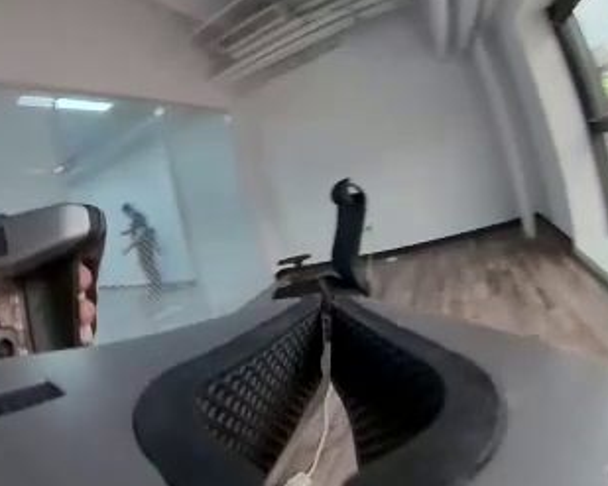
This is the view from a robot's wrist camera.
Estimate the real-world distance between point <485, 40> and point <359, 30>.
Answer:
approximately 5.0 feet
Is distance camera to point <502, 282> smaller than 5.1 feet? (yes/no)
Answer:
no
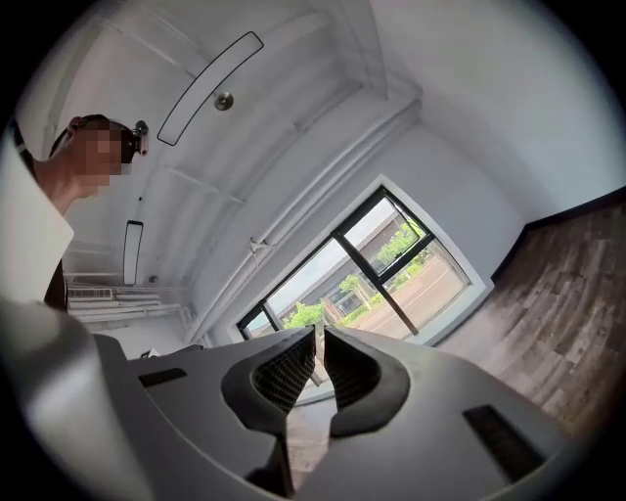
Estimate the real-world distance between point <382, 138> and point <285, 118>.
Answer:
approximately 4.5 feet
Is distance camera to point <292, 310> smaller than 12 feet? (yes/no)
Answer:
yes
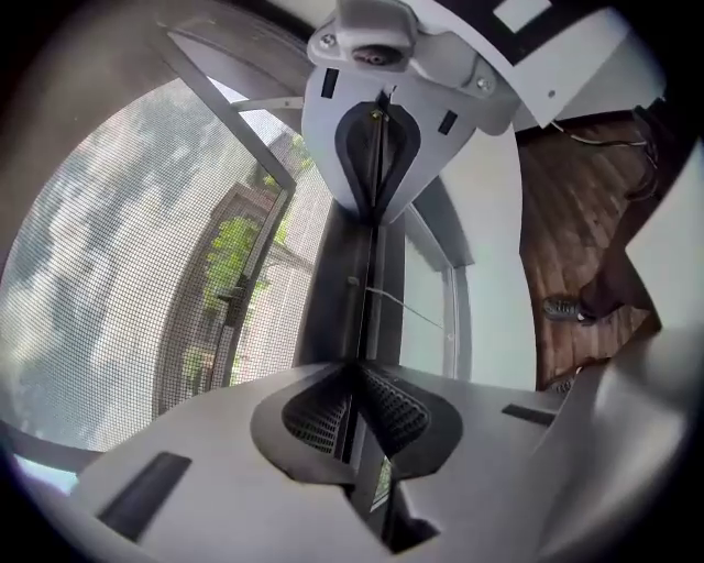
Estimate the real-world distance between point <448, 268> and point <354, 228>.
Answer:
approximately 2.9 feet
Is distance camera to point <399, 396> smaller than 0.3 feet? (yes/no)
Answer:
yes
